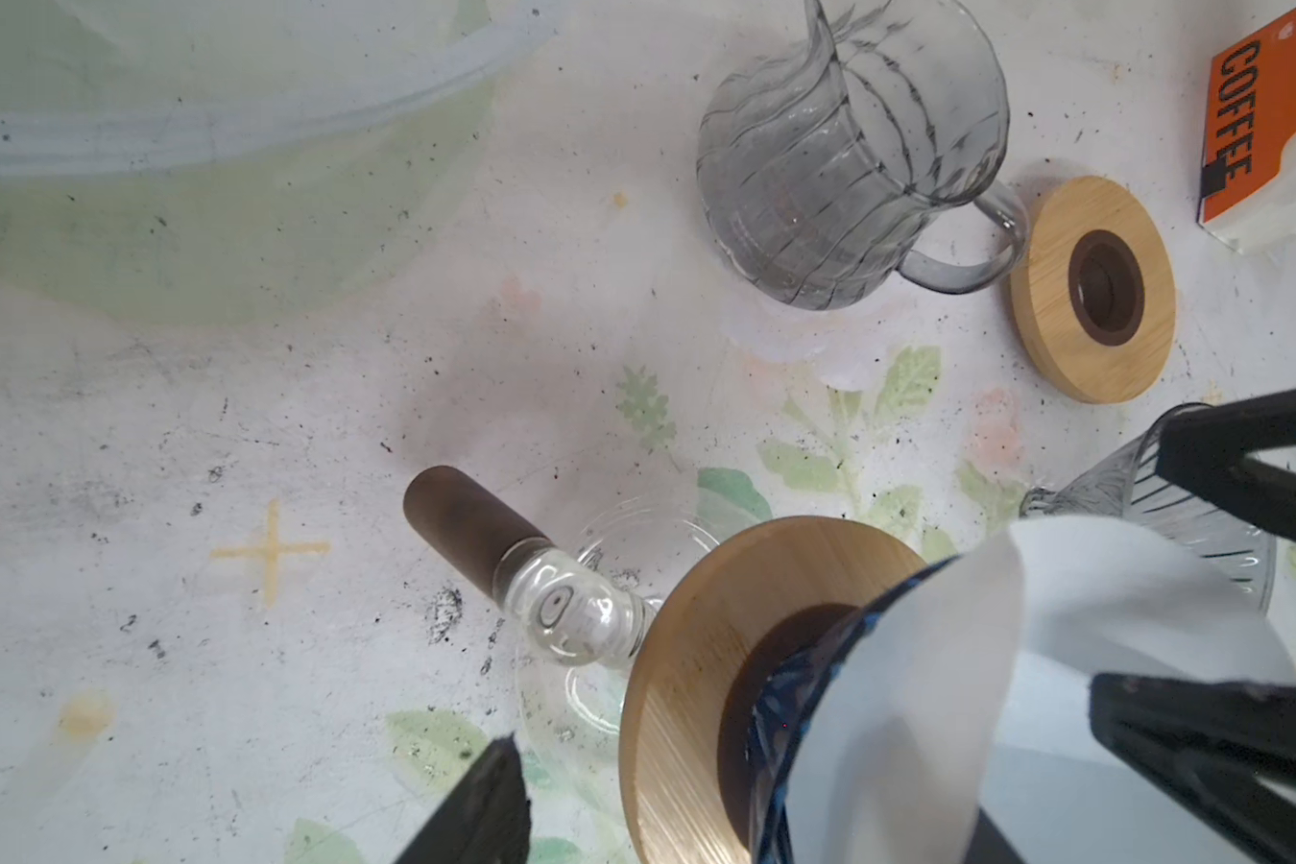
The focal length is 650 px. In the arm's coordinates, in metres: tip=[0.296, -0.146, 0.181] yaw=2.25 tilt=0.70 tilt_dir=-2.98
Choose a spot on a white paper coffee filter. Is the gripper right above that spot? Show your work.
White paper coffee filter: pixel (908, 732)
Where the gripper would land: (599, 674)
Error right in the image ≈ 0.020 m
Error up in the image ≈ 0.010 m, after correcting for the viewing angle (in raw pixels, the point is below the landing spot)
Image right, in the arm's axes = (cos(yaw), sin(yaw)) = (cos(2.25), sin(2.25)) = (-0.628, 0.778)
Image up, in the arm's axes = (-sin(yaw), cos(yaw)) = (-0.778, -0.628)
Move = error right × image right + error up × image up = 0.020 × (-0.628, 0.778) + 0.010 × (-0.778, -0.628) = (-0.020, 0.009) m
Target = tip + move = (0.296, -0.146) + (-0.020, 0.009) = (0.276, -0.137) m
Distance to move = √((-0.020)² + 0.009²) = 0.022 m
Lined up (within 0.02 m)? 0.022 ≥ 0.02, so no
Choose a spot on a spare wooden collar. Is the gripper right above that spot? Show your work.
Spare wooden collar: pixel (1093, 288)
Where the gripper would land: (599, 674)
Error right in the image ≈ 0.303 m
Error up in the image ≈ 0.148 m
Image right, in the arm's axes = (cos(yaw), sin(yaw)) = (cos(2.25), sin(2.25)) = (-0.628, 0.778)
Image up, in the arm's axes = (-sin(yaw), cos(yaw)) = (-0.778, -0.628)
Move = error right × image right + error up × image up = 0.303 × (-0.628, 0.778) + 0.148 × (-0.778, -0.628) = (-0.305, 0.143) m
Target = tip + move = (0.296, -0.146) + (-0.305, 0.143) = (-0.009, -0.003) m
Distance to move = √((-0.305)² + 0.143²) = 0.337 m
Lined up (within 0.02 m)? 0.337 ≥ 0.02, so no
